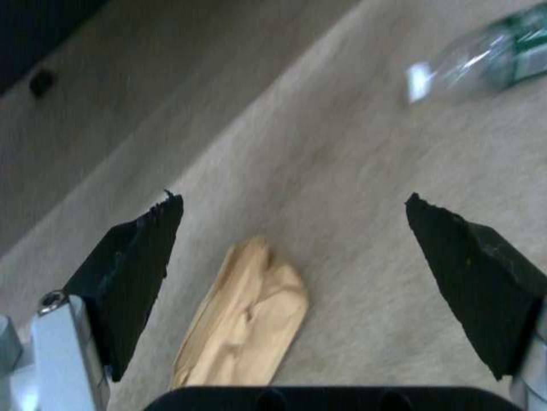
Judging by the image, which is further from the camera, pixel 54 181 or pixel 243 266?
pixel 54 181

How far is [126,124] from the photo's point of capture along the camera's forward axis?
514 millimetres

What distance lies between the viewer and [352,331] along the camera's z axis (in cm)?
29.2

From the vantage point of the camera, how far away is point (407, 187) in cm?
32.3

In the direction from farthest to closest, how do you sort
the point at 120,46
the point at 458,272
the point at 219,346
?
the point at 120,46 > the point at 219,346 > the point at 458,272

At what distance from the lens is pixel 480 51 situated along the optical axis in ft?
1.009

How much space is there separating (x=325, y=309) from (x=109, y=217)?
0.359 metres

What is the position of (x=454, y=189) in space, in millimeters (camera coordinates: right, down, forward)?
(202, -15, 307)

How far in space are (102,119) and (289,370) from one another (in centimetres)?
50.4

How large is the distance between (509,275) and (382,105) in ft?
1.068

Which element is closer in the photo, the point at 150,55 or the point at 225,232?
the point at 225,232

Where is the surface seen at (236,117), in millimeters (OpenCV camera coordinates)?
(-58, -106, 438)

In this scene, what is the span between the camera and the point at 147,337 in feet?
1.178

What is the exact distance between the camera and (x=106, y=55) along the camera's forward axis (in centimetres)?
62.6

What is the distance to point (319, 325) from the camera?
30.4cm

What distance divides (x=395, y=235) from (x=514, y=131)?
0.159m

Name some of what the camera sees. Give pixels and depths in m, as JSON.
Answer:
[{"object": "brown bag", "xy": [242, 317], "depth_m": 0.267}, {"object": "bottle", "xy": [484, 48], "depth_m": 0.306}]

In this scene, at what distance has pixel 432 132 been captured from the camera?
33.4 centimetres
